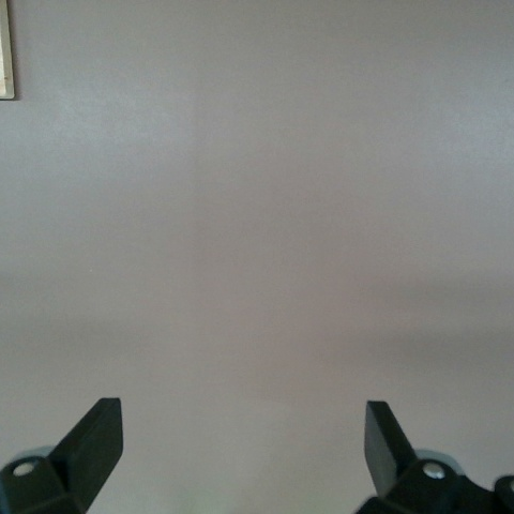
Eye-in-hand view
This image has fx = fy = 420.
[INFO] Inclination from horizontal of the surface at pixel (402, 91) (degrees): 0
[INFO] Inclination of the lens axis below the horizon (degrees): 79
